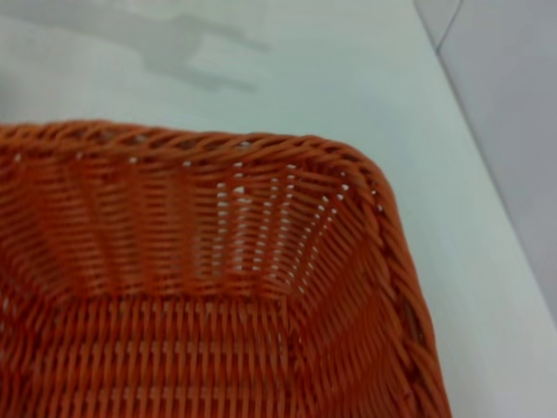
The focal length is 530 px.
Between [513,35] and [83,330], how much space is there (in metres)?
0.371

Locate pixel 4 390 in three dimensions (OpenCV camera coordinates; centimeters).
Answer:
(-12.3, 7.9, 23.4)

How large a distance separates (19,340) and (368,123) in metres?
0.300

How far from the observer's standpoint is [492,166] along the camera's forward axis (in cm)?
43.6

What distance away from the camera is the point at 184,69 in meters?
0.423

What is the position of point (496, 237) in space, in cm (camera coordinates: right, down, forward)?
(15.4, 2.0, 38.6)

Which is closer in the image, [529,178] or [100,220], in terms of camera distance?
[100,220]

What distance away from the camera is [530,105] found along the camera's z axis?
0.393 meters

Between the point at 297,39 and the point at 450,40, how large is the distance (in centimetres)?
15.3

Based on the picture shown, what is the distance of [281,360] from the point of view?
275 mm

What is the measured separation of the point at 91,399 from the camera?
0.790ft

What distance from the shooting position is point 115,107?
376 millimetres

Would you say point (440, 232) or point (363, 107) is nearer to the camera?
point (440, 232)

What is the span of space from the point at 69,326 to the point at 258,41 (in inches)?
12.15

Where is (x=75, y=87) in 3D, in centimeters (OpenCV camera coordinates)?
(-14.9, -8.8, 38.0)

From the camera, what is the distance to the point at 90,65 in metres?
0.398

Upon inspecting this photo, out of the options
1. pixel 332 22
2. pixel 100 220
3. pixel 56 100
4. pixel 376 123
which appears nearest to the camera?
pixel 100 220

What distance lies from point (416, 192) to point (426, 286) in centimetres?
8.3

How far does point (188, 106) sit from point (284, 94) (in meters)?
0.083

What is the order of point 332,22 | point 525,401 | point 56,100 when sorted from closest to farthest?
point 525,401
point 56,100
point 332,22

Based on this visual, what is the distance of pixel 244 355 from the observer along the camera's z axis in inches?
10.65

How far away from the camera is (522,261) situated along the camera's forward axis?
37.7 centimetres

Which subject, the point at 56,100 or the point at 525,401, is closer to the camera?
the point at 525,401
